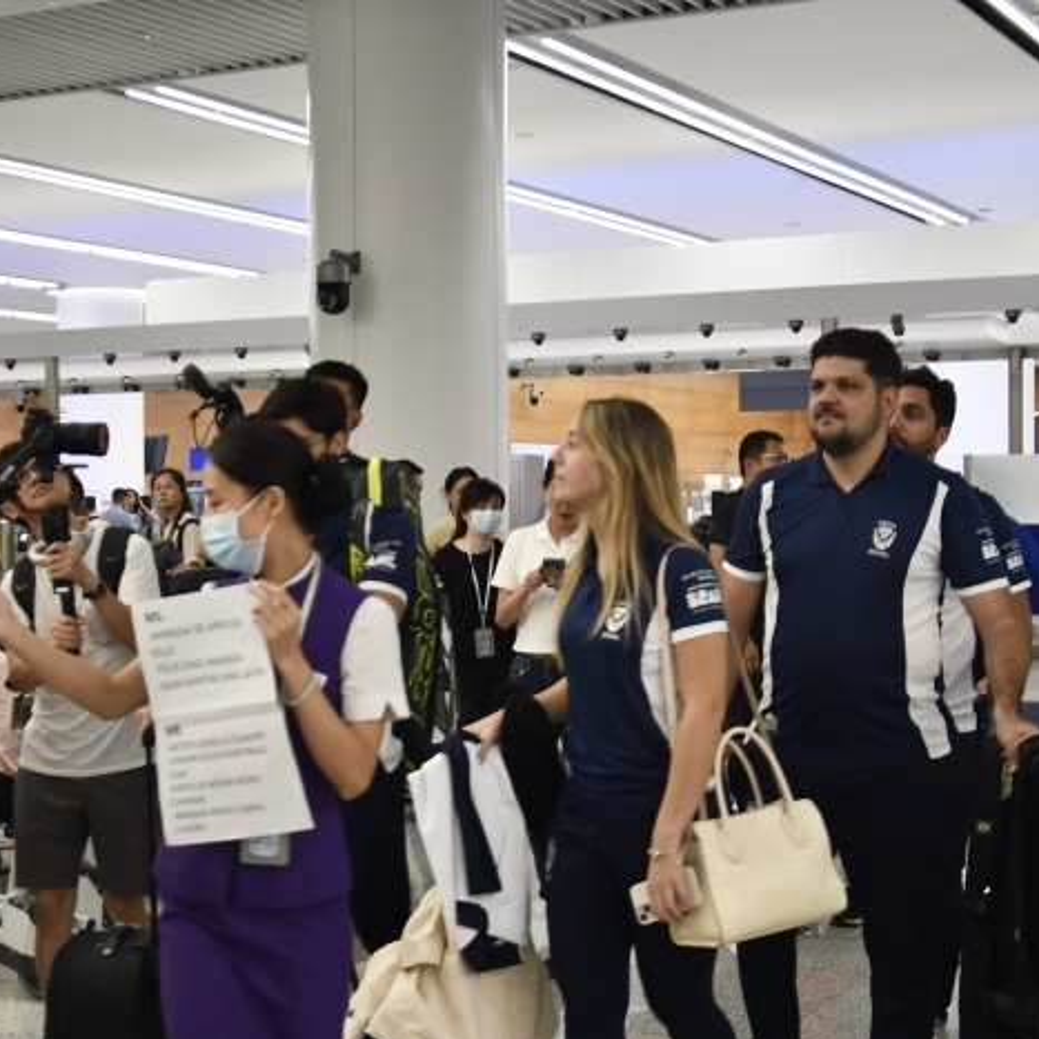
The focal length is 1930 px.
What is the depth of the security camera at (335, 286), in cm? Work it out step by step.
Edges: (337, 249), (337, 315)
Physical span ≈ 28.4 cm
Span in the image = 315 − 249 = 66 px
Depth = focal length × physical span ÷ span in the image = 1930 × 28.4 ÷ 66 = 830.5 cm
